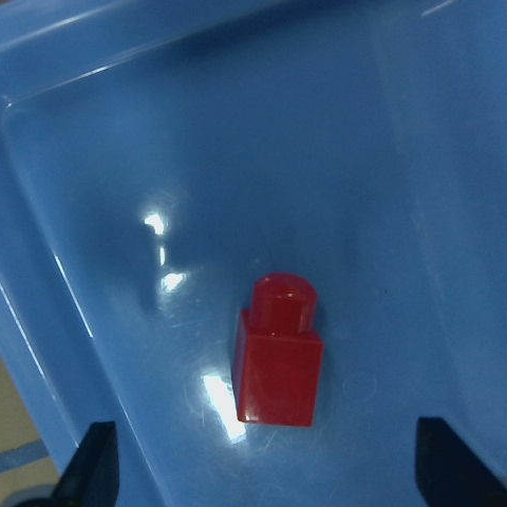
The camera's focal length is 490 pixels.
Along where the gripper points, the separation between its tips and the small red block is 26 mm.
To line the gripper up with the small red block, it should move 8 mm to the right and 19 mm up.
